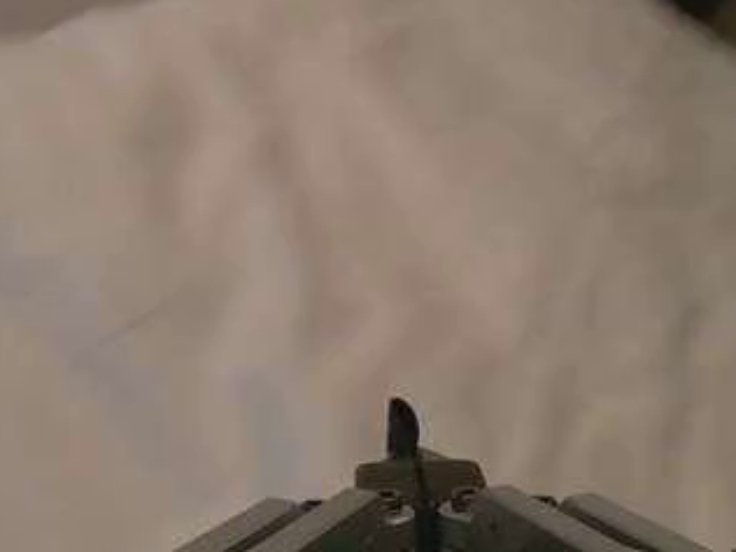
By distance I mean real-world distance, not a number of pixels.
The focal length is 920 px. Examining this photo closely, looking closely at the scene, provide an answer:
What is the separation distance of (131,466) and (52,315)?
0.060 metres

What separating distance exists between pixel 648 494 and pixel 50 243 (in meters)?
0.272

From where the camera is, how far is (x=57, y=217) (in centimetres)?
33.2

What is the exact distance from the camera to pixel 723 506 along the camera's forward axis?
1.451 feet

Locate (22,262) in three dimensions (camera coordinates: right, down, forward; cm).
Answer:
(-11.7, -0.5, 31.0)

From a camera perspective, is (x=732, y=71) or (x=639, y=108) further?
(x=732, y=71)

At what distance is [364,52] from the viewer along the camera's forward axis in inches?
23.42

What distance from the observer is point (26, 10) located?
0.771 meters

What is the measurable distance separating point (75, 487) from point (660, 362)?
1.091 feet

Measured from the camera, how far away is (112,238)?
0.340m

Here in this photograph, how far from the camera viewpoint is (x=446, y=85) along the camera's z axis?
0.632 meters

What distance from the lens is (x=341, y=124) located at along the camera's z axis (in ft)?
1.661

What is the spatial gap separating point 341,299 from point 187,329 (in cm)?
7.5

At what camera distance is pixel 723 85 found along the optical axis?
3.848ft

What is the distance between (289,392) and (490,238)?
0.197m

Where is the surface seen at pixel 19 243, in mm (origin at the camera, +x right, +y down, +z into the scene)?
(-120, -11, 315)

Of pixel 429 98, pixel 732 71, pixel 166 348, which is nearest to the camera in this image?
pixel 166 348

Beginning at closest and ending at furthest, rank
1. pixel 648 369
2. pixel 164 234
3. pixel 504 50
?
1. pixel 164 234
2. pixel 648 369
3. pixel 504 50

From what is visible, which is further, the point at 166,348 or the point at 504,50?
the point at 504,50

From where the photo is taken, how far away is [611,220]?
1.913 feet

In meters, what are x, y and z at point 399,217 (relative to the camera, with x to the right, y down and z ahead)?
(0.016, -0.029, 0.464)

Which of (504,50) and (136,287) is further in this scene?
(504,50)

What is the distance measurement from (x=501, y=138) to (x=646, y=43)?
0.579m
